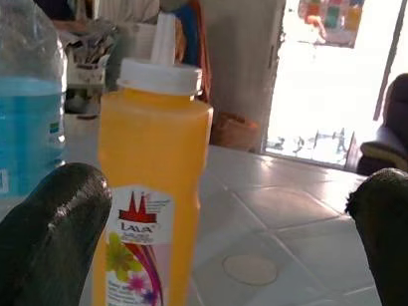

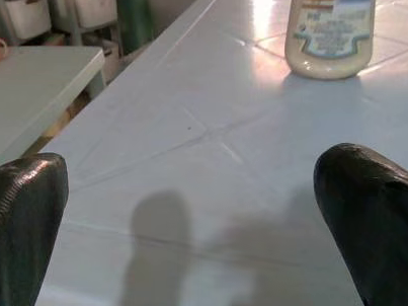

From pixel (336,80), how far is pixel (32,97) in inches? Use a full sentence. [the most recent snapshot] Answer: The straight-line distance between pixel (336,80) and pixel (32,97) is 31.0 inches.
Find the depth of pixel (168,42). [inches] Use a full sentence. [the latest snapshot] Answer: In camera coordinates, pixel (168,42) has a depth of 16.4 inches.
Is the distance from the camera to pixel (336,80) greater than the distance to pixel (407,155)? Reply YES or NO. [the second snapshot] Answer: YES
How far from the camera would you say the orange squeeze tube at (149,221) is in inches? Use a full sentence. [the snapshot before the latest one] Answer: From where the picture was taken, the orange squeeze tube at (149,221) is about 7.4 inches away.
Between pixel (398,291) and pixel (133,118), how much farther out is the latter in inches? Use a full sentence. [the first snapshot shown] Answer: The difference in camera distance, pixel (133,118) minus pixel (398,291), is 4.0 inches.
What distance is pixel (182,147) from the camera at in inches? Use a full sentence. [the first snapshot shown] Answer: Pixel (182,147) has a depth from the camera of 7.2 inches.
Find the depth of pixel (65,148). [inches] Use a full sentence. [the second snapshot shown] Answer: In camera coordinates, pixel (65,148) has a depth of 9.5 inches.
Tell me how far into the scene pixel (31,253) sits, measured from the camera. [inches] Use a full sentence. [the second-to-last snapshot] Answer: Pixel (31,253) sits 2.5 inches from the camera.
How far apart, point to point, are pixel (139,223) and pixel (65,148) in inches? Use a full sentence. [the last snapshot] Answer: Going straight from pixel (139,223) to pixel (65,148) covers 3.3 inches.
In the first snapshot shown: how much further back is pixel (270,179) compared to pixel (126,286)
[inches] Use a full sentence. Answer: Subtracting the depth of pixel (126,286) from that of pixel (270,179) gives 15.5 inches.
